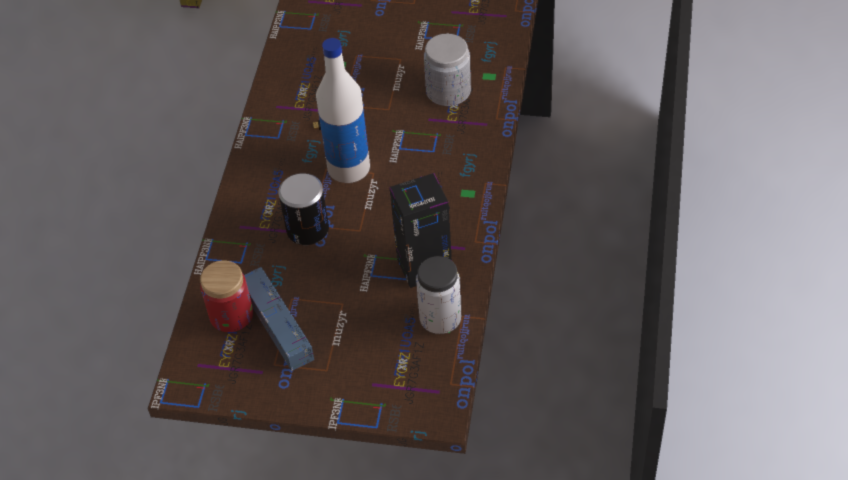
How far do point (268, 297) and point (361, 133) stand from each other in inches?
13.18

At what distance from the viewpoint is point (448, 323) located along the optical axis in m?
2.25

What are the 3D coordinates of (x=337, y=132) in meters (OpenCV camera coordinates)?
(-0.146, -0.182, 2.382)

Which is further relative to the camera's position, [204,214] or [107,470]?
[204,214]

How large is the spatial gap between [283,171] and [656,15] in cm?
150.4

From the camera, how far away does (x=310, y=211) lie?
233.2 cm

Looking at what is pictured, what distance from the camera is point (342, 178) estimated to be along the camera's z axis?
247.7cm

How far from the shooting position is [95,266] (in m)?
3.24

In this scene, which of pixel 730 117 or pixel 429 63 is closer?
pixel 429 63

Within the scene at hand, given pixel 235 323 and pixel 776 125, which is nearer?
pixel 235 323

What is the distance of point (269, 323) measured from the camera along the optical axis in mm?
2259

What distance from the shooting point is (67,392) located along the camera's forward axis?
9.947ft

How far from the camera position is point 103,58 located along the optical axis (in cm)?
366.0

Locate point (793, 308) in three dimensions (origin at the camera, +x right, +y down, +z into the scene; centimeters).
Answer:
(80.7, 15.0, 307.3)

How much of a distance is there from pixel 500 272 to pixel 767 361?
2.018ft

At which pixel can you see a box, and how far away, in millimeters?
(278, 320), 2261 millimeters

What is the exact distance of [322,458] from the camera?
2.90 meters

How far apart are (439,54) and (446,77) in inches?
1.70
